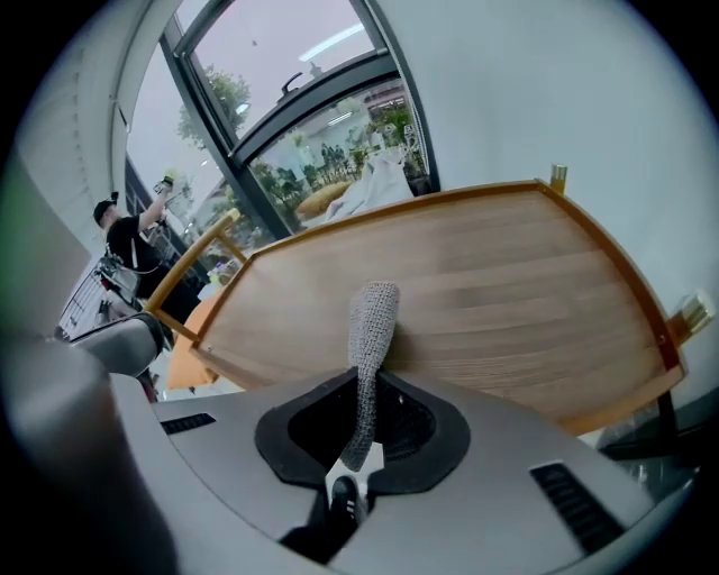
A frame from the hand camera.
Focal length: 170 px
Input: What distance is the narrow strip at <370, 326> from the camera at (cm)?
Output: 10.6 cm
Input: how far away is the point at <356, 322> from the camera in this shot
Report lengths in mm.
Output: 111 mm
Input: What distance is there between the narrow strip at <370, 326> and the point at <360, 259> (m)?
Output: 0.126 m
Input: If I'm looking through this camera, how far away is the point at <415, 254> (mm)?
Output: 184 mm
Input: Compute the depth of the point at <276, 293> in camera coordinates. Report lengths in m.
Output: 0.248 m
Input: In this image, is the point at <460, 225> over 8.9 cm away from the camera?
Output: Yes
